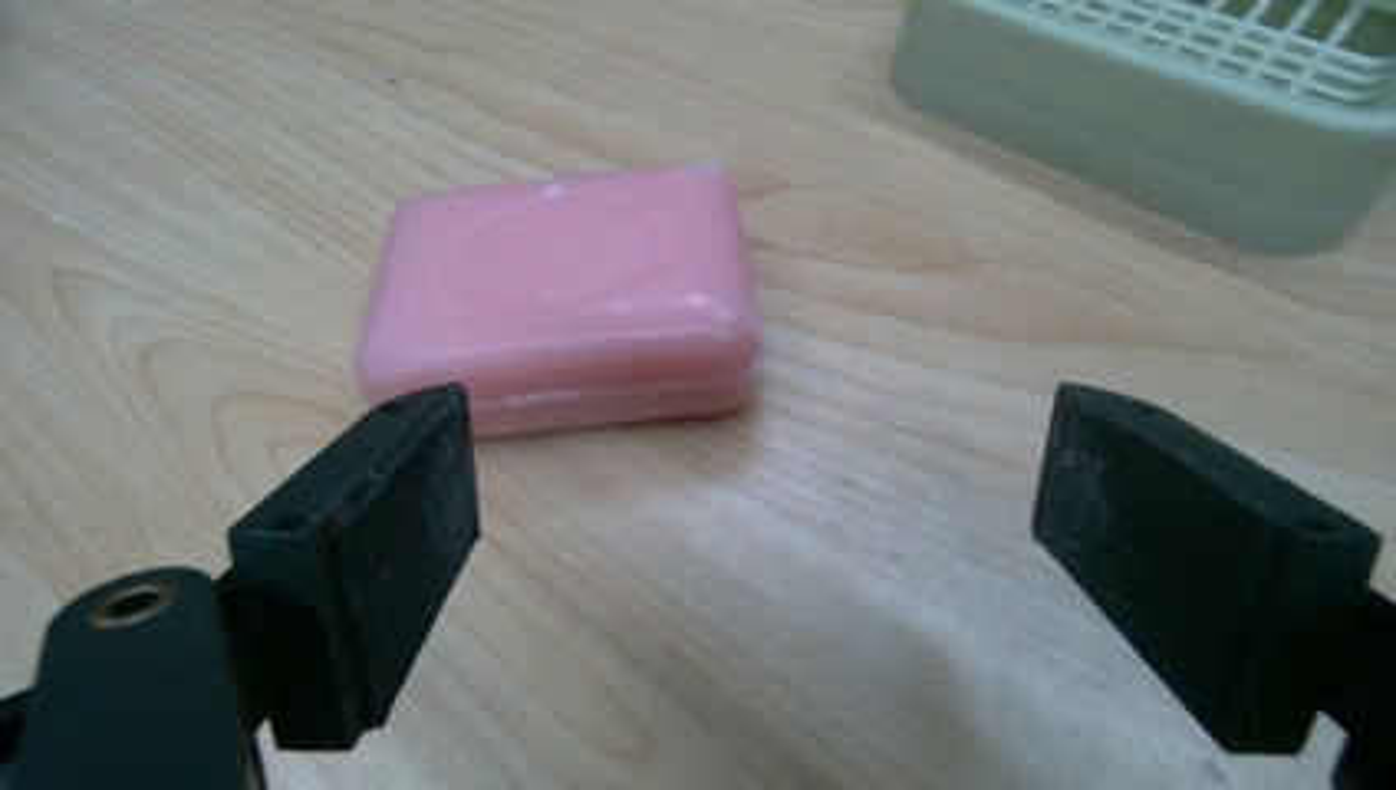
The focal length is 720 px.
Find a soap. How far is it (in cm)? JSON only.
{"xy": [561, 294], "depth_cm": 13.6}
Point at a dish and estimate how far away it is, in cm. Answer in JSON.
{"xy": [1154, 100], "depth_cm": 16.2}
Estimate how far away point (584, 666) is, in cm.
12.5
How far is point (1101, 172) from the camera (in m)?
0.18
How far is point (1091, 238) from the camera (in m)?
0.17
